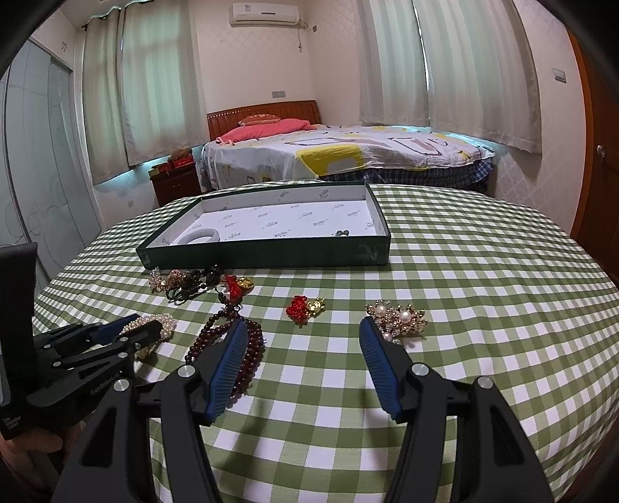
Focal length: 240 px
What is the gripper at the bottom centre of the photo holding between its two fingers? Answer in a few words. Nothing, its fingers are apart.
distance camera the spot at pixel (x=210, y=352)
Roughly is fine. The camera is 9 centimeters from the spot at pixel (x=210, y=352).
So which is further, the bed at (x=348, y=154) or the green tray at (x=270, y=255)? That would be the bed.
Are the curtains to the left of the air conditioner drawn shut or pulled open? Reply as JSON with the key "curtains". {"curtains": "drawn shut"}
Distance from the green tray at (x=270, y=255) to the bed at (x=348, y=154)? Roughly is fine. I get 54 centimeters.
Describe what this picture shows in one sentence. A gripper with blue-padded fingers is over a table with a green and white checked cloth, on which lie beaded jewelry and a shallow dark green box with a white inside, with a bed and curtained windows in the room behind.
